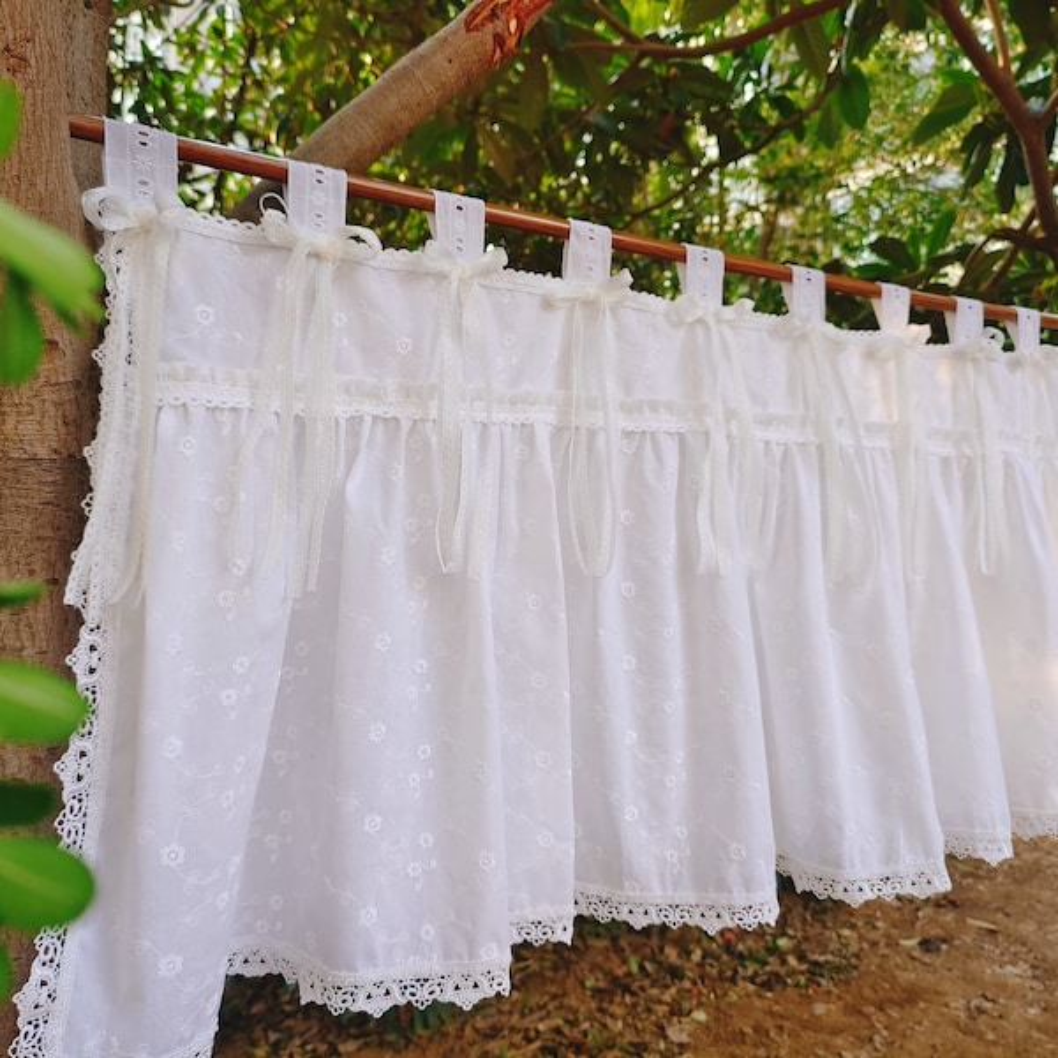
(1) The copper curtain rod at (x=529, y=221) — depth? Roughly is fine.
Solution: 753 mm
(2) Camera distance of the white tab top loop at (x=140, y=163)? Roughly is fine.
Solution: 648 mm
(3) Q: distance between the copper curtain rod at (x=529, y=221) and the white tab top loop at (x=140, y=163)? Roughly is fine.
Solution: 254 mm
